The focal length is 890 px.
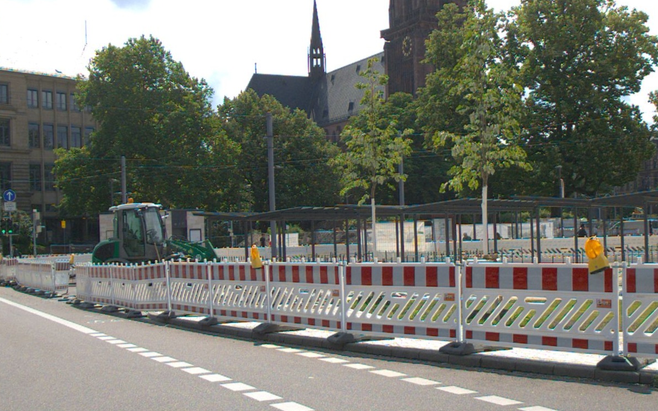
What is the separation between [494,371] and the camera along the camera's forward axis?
32.2ft

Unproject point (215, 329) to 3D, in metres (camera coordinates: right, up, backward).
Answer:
(-1.98, -2.07, -15.63)

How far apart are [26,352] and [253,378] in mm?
4763

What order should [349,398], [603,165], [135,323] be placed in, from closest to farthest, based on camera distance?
[349,398] < [135,323] < [603,165]

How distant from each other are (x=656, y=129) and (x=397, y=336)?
6272cm

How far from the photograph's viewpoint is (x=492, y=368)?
1006cm

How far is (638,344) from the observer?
933cm

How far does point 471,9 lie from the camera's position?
17.1 metres

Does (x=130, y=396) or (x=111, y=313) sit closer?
(x=130, y=396)

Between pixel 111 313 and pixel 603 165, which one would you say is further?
pixel 603 165

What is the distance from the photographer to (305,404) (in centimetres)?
814

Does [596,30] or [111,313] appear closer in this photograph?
[111,313]

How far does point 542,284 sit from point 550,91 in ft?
197

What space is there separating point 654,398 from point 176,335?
8986 mm

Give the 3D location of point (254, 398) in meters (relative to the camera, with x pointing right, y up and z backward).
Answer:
(-0.71, -1.74, -8.42)

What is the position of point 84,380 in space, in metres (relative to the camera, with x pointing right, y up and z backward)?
(-2.64, -1.81, -9.68)

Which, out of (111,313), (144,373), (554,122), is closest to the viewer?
(144,373)

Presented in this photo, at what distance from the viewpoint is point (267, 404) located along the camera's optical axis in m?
8.13

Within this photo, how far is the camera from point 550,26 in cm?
6682

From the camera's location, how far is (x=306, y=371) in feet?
32.8

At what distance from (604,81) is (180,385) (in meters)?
63.6

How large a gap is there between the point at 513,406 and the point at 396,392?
1.32 m

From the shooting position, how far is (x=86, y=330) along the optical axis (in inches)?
640
